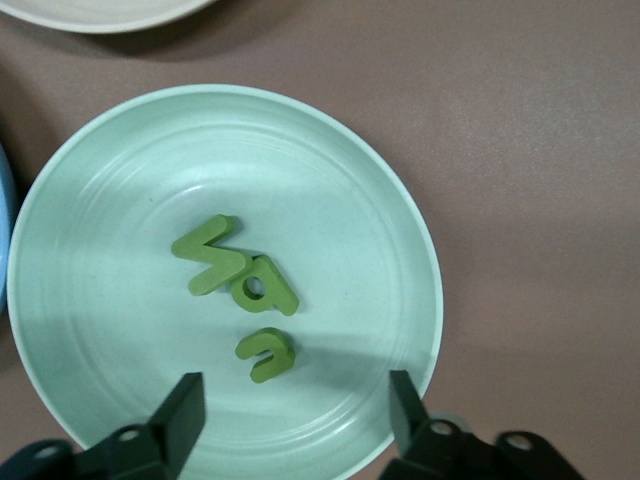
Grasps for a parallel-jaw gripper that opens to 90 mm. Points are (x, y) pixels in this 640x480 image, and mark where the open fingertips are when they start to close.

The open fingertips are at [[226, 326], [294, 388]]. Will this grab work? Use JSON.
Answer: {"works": true}

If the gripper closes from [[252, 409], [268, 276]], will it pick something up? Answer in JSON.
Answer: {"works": false, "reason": "blocked"}

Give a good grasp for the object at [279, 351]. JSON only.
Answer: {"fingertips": [[236, 371], [296, 330]]}

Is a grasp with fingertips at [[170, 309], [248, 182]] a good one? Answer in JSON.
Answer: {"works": true}

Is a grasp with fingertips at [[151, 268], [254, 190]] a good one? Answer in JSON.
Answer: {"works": true}

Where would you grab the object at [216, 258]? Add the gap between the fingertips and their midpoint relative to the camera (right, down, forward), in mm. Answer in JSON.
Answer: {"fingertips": [[189, 313], [258, 198]], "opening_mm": 68, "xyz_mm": [-48, 8, 188]}

